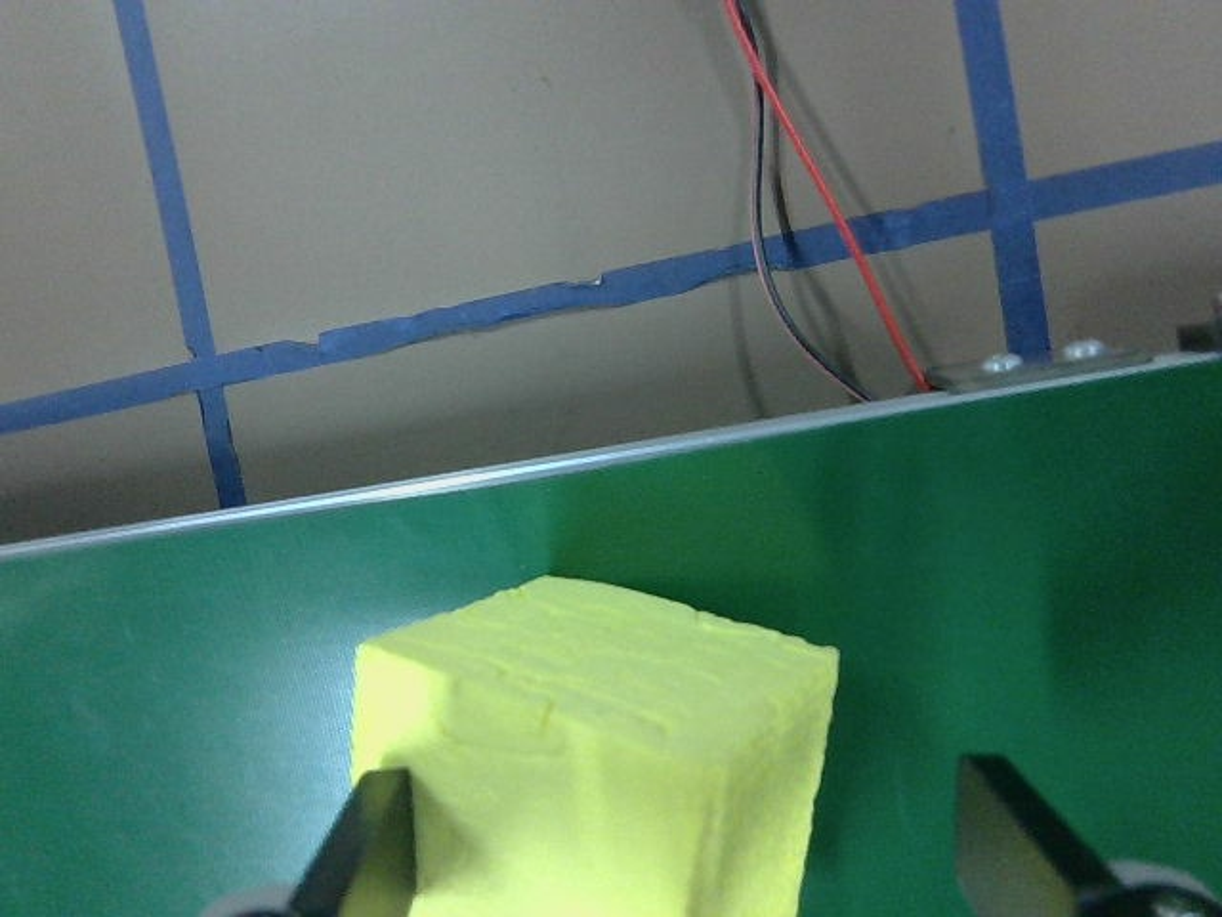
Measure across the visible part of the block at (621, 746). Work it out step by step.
Physical size ≈ 7.9 cm
Opposite edges: (354, 746), (823, 746)
Size in pixels = 823 − 354 = 469 px
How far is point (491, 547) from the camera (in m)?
0.188
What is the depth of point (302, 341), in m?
0.269
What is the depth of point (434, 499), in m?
0.190
